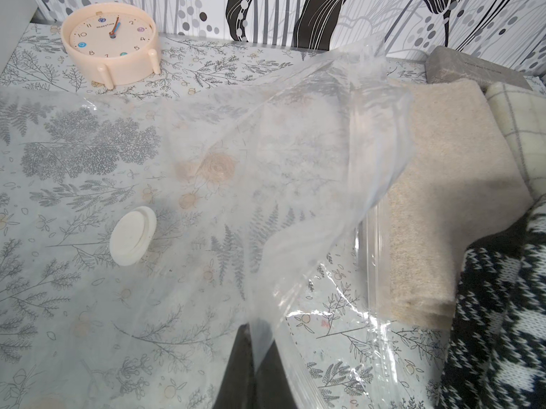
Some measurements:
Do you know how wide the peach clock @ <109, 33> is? 12.1 centimeters.
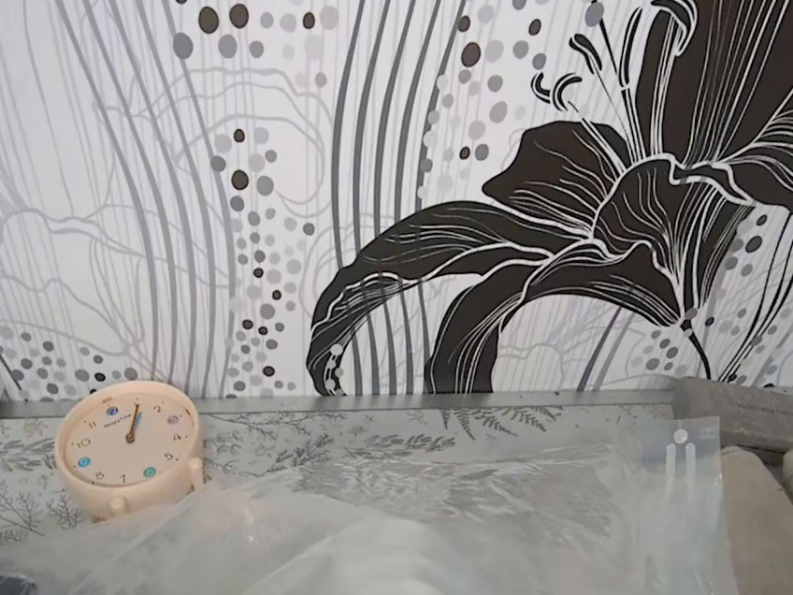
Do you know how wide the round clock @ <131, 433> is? 12.3 centimeters.
